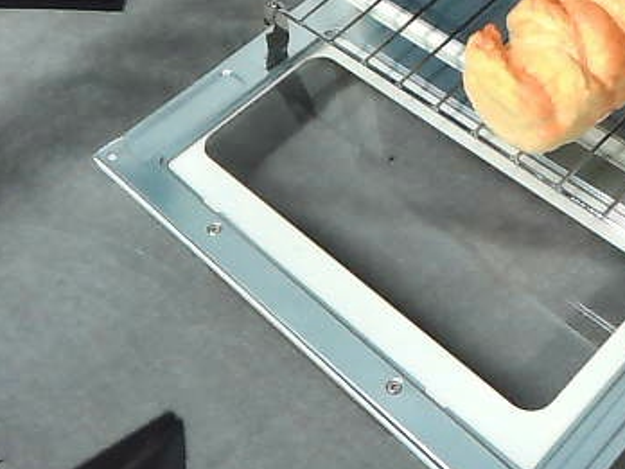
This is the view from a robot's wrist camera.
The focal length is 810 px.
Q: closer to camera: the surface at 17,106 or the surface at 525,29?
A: The surface at 525,29
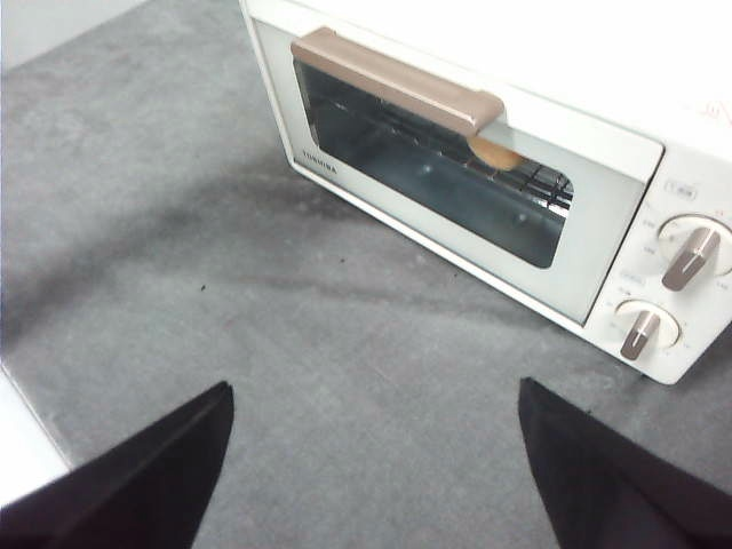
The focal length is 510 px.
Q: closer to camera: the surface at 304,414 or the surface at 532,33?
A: The surface at 532,33
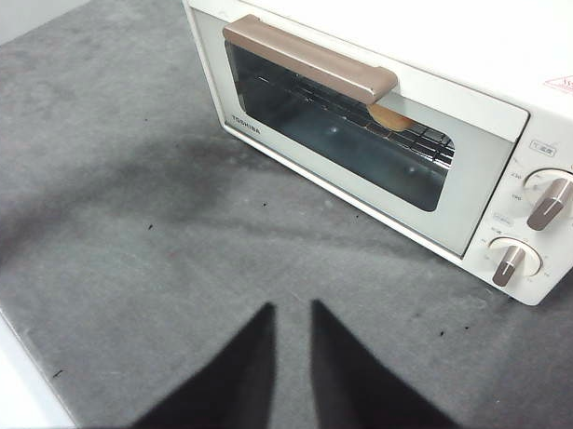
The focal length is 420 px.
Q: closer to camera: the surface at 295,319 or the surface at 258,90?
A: The surface at 295,319
